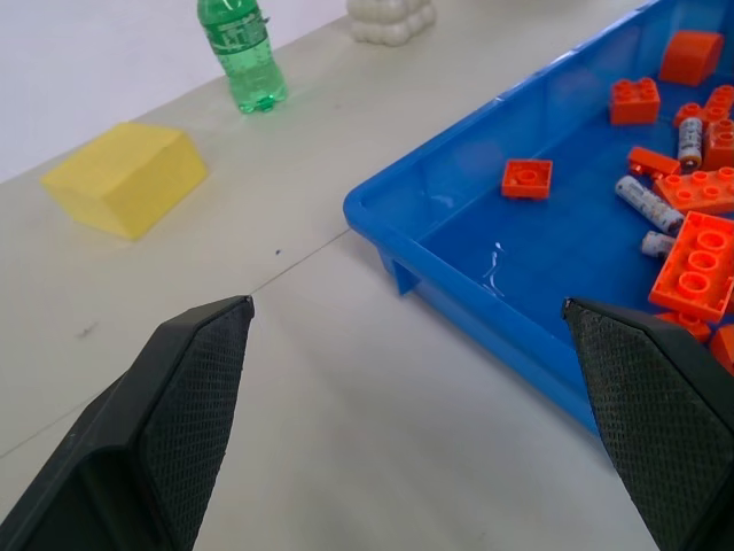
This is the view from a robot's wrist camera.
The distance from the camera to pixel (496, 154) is 0.301 m.
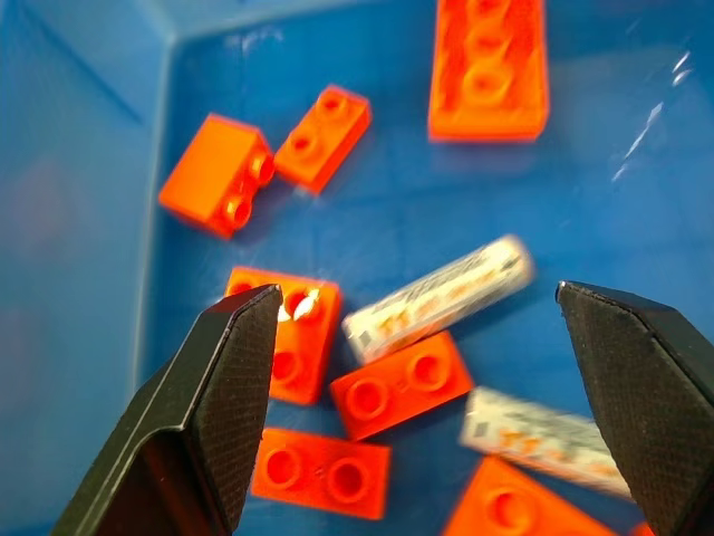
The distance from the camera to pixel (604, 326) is 0.083 m.
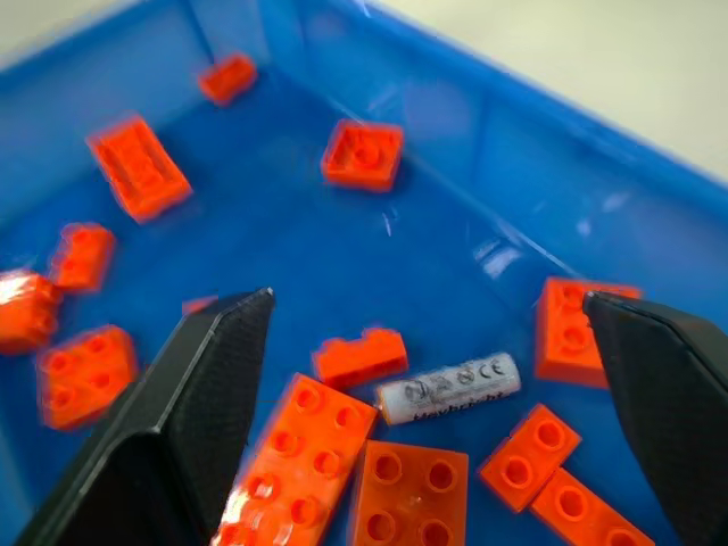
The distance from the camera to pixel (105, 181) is 0.235 m.
